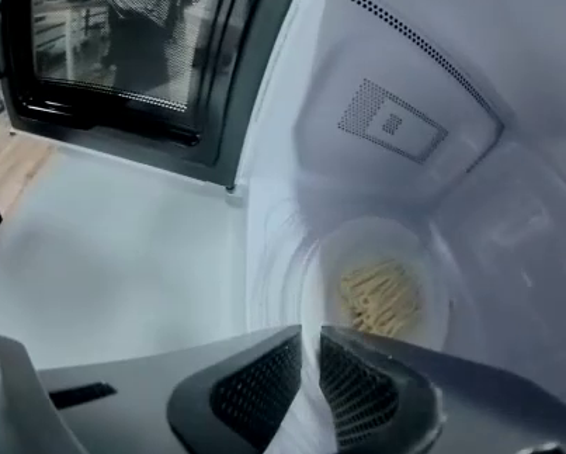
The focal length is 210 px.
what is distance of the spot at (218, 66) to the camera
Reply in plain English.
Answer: It's roughly 150 millimetres from the lens.
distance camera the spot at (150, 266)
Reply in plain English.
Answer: Roughly 177 millimetres.
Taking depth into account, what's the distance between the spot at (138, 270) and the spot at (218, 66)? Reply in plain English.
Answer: About 184 millimetres.
